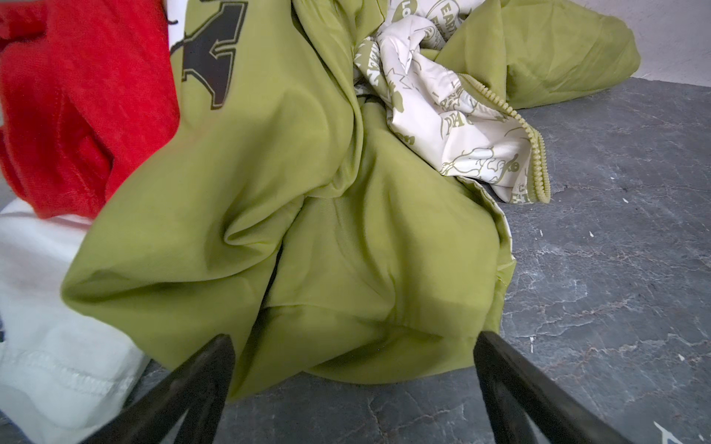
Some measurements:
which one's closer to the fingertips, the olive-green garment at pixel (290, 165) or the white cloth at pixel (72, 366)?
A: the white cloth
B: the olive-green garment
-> B
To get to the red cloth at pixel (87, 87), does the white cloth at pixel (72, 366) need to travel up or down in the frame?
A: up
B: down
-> A
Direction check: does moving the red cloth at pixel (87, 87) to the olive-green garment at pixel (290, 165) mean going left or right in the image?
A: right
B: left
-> A
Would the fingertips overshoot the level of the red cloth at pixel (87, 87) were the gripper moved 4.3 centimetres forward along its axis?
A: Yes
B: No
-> B
